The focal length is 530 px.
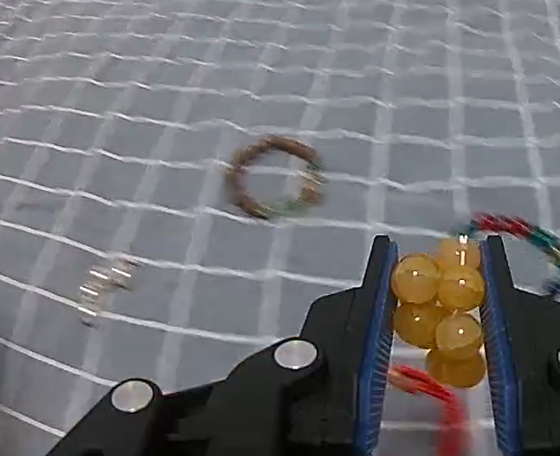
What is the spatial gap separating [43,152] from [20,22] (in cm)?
25.4

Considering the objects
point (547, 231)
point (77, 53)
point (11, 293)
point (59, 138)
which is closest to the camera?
point (547, 231)

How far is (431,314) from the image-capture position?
0.352 feet

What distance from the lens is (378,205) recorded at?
0.30m

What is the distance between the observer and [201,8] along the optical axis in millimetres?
479

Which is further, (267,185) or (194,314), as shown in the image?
(267,185)

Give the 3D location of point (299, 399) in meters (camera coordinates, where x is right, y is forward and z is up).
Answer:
(0.002, 0.077, -0.025)

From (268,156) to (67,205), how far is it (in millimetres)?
139

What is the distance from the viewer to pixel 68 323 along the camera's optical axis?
28.5 centimetres

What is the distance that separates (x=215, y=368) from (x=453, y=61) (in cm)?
28.2

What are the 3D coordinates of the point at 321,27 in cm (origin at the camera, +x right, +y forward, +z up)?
(3.1, 43.5, 17.0)

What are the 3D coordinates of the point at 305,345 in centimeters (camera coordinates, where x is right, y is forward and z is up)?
(0.3, 8.3, -1.8)

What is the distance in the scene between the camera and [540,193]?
0.29 meters

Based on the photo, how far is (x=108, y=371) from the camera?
0.27 metres

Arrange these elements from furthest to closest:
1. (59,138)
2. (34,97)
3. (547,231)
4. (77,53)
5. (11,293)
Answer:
(77,53) → (34,97) → (59,138) → (11,293) → (547,231)

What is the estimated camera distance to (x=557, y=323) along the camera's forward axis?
0.265 ft

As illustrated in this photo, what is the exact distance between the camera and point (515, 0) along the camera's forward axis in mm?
439

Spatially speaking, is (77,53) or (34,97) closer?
(34,97)

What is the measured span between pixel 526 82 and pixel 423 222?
15.7cm

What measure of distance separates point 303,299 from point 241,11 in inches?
12.12

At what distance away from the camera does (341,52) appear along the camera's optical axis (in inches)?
15.88

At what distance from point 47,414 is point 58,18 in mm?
409

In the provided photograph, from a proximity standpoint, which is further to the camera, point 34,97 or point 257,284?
point 34,97
